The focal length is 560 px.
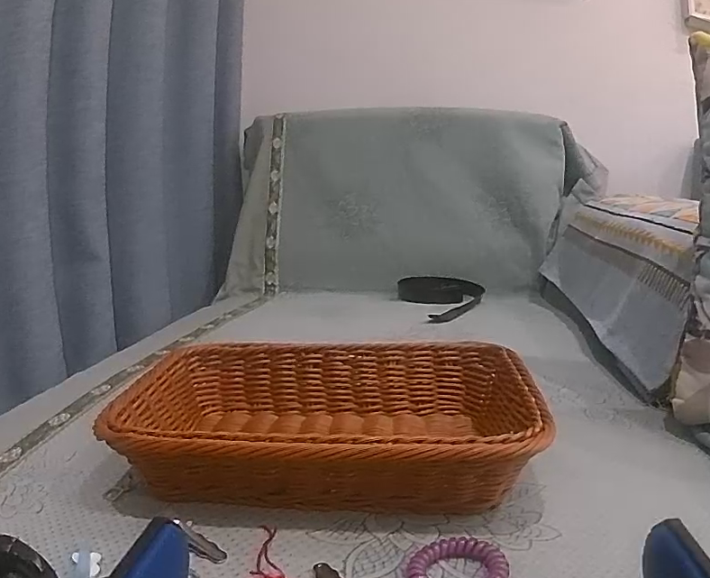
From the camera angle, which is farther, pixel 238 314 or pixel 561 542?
pixel 238 314

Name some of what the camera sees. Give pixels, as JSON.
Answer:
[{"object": "purple coil hair tie", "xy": [455, 572]}, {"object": "wicker basket", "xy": [323, 435]}]

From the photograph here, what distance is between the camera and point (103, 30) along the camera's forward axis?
2.672ft

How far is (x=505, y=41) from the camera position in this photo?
1.35m

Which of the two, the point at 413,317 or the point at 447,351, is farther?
the point at 413,317

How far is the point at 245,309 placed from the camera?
3.541 feet

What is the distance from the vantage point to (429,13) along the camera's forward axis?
1.37 metres

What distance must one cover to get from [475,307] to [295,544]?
2.529ft

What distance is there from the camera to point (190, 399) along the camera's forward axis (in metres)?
0.45

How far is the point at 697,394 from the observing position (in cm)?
41.6

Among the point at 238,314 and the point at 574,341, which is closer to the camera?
the point at 574,341

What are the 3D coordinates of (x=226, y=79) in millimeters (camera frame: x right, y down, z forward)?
(-350, -565, 1392)

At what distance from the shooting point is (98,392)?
1.872 feet

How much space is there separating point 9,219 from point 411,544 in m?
0.71

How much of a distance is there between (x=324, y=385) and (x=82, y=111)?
67.1 cm

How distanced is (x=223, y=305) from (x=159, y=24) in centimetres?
59.9

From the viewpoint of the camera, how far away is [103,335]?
2.926ft

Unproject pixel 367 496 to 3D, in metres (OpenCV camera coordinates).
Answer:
(0.006, 0.124, 0.318)
